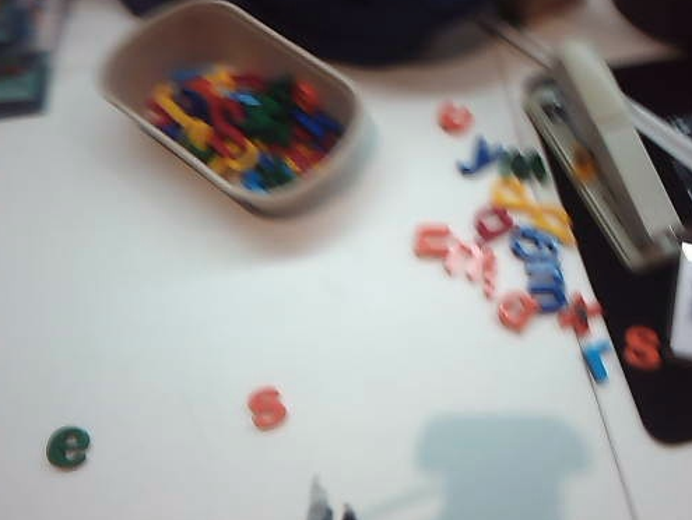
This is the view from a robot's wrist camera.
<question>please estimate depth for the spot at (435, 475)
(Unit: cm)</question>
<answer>approximately 35.0 cm</answer>
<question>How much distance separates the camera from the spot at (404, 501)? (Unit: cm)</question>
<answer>approximately 34.6 cm</answer>
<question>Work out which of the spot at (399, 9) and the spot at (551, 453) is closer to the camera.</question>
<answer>the spot at (551, 453)</answer>
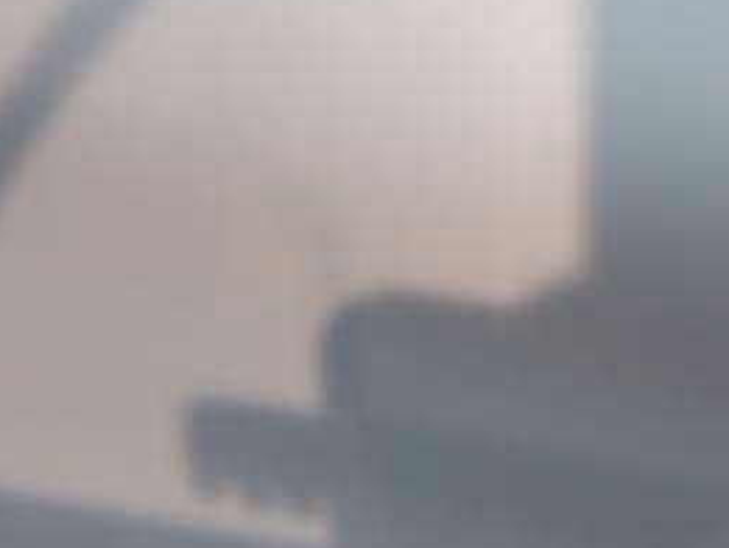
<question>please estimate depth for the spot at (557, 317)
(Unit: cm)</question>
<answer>approximately 8.4 cm</answer>
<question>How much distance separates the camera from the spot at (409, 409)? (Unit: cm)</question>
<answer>approximately 9.1 cm</answer>
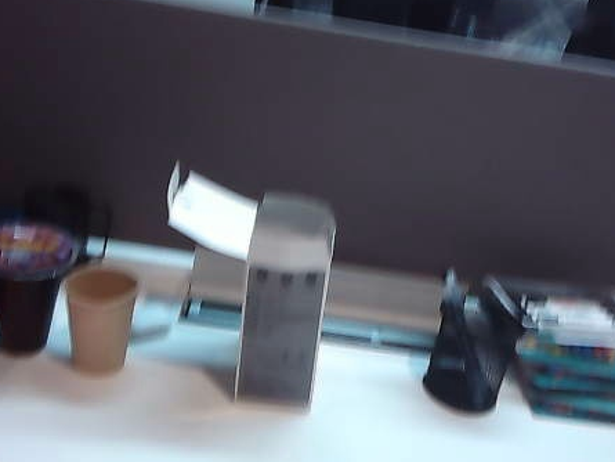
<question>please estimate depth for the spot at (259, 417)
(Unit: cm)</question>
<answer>approximately 62.0 cm</answer>
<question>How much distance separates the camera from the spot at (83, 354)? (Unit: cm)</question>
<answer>approximately 62.9 cm</answer>
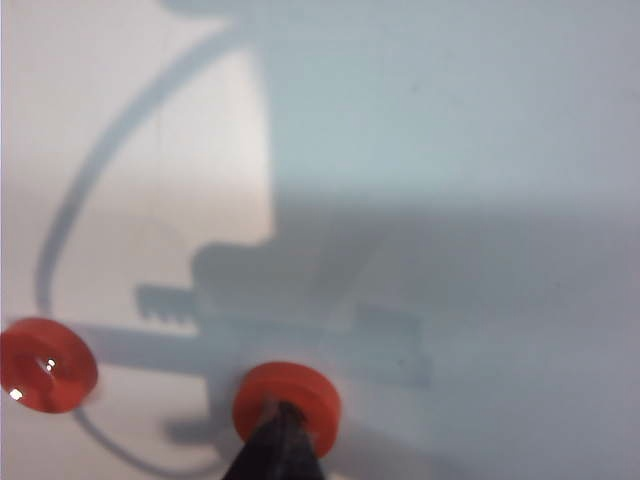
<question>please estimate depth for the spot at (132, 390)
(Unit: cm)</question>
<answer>approximately 11.0 cm</answer>
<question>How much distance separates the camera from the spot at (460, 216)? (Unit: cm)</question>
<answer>approximately 8.0 cm</answer>
